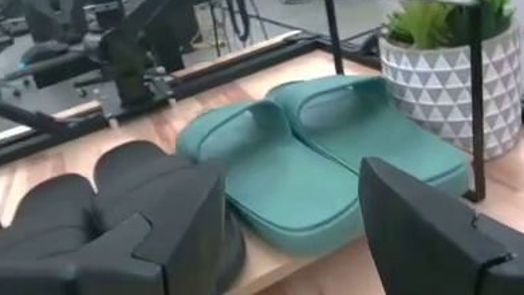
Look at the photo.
Euclidean distance, fingertips → the teal slide near (x=291, y=188), in cm? Say it as you would aloud. Answer: Twenty-four centimetres
